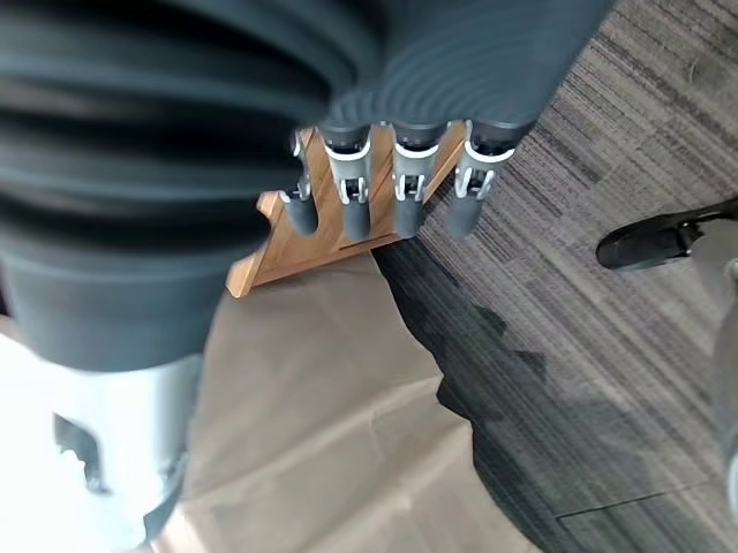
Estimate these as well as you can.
**distance from camera to the point at x=426, y=236? No need to be exact. Reply in plain English.**
The distance between the camera and the point at x=426, y=236 comes out to 69 cm.

**Find the depth of the point at x=108, y=514. No need to be exact. Reply in plain English.**
The point at x=108, y=514 is at a depth of 9 cm.

**How far does the point at x=647, y=77 lie from the point of view of this shot? No need to be exact. Reply in plain English.**
The point at x=647, y=77 has a depth from the camera of 43 cm.

**Depth of the point at x=507, y=92 from the viewer? No need to be exact. Reply in plain English.**
The point at x=507, y=92 has a depth from the camera of 8 cm.

**Range to the point at x=665, y=29? No need to be exact. Reply in plain English.**
Judging by eye, the point at x=665, y=29 is 41 cm from the camera.

**Estimate the camera's range to the point at x=235, y=384. No need to be exact. Reply in plain English.**
The estimated depth of the point at x=235, y=384 from the camera is 43 cm.

**How far away does the point at x=446, y=290 sit from the point where this was shot? No need to be exact. Reply in plain English.**
Judging by eye, the point at x=446, y=290 is 70 cm from the camera.

